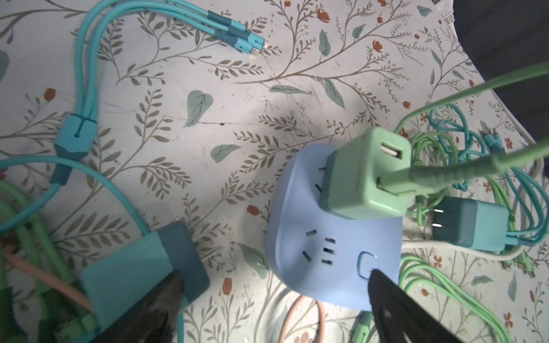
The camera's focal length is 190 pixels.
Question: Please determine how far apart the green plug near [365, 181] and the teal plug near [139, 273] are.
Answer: 11.6 cm

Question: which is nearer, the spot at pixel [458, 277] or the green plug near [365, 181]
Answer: the green plug near [365, 181]

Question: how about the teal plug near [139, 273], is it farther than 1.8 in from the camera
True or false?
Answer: true

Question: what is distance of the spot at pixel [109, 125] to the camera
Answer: 13.1 cm

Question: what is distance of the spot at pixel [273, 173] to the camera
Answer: 15.9 cm

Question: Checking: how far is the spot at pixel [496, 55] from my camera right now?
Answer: 32.2 cm

